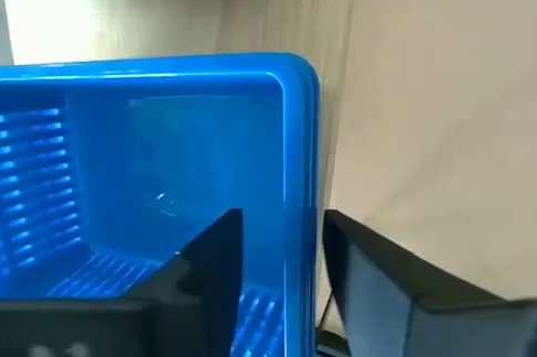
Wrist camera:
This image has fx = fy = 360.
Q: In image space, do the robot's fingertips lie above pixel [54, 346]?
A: Yes.
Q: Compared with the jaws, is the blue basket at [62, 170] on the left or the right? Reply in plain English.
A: Relative to the gripper, the blue basket at [62, 170] is on the left.
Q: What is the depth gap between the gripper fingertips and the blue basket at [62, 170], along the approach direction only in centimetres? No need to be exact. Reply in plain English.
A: In the gripper's forward direction, the gap from the tips to the blue basket at [62, 170] measures 10 centimetres.
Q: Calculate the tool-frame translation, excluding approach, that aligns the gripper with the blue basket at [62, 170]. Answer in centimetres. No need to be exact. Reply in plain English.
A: In the gripper frame, pointing the fingers straight at the blue basket at [62, 170] calls for a shift of 12 centimetres left and 2 centimetres down.
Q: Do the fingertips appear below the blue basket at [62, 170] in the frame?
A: Yes.
